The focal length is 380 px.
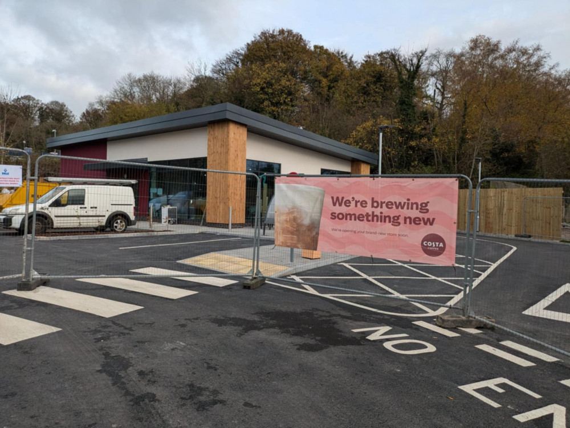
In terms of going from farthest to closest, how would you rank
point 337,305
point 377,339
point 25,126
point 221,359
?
point 25,126 > point 337,305 > point 377,339 > point 221,359

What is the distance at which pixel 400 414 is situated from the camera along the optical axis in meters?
3.00

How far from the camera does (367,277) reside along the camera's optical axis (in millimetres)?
8664

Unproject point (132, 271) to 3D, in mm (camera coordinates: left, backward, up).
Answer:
(3329, -8383, -1257)

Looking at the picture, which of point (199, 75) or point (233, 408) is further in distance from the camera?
point (199, 75)

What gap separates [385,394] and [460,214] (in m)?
18.5

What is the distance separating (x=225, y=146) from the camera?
18484 mm

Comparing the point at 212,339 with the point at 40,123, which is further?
the point at 40,123

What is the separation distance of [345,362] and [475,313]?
313 centimetres

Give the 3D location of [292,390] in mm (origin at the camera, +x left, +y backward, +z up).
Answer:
(-67, -3326, -1531)

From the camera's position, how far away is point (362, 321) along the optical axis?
212 inches

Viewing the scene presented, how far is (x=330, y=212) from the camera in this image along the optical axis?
6.52m

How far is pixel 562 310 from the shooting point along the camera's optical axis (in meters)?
6.48

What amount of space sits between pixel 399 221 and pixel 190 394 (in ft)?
13.0

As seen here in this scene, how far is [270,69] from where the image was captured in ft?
117

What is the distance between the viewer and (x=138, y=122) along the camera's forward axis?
22031 mm

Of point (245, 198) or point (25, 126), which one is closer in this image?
point (245, 198)

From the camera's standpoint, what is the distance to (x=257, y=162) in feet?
69.9

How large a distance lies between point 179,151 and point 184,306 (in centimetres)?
1673

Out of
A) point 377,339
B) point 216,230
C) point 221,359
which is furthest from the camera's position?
point 216,230

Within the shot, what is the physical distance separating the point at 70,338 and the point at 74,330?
25 cm

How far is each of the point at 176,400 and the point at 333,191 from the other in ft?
13.8

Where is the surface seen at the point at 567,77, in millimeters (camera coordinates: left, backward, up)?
(-26026, -35375, 12553)
